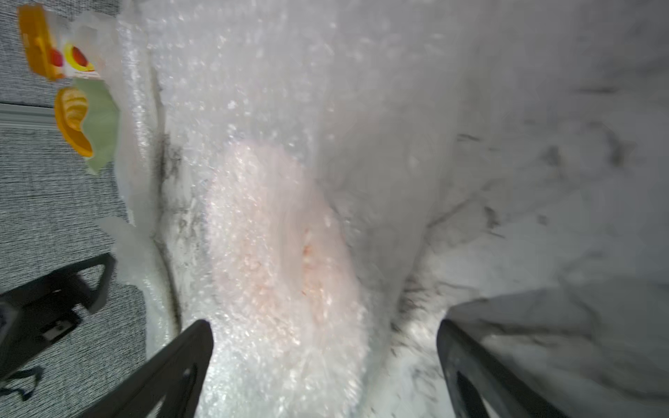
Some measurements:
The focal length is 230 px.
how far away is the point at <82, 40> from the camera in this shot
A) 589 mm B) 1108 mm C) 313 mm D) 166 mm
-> C)
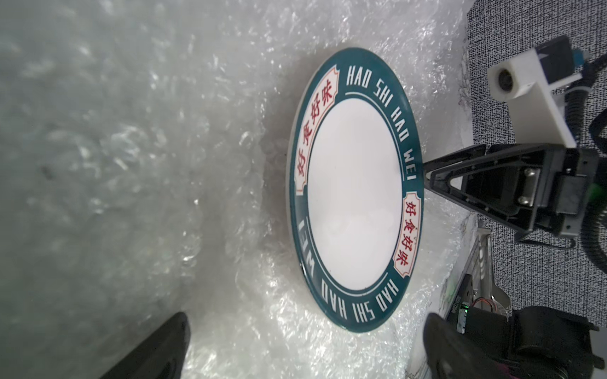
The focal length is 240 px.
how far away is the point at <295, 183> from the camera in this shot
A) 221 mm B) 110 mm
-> B)
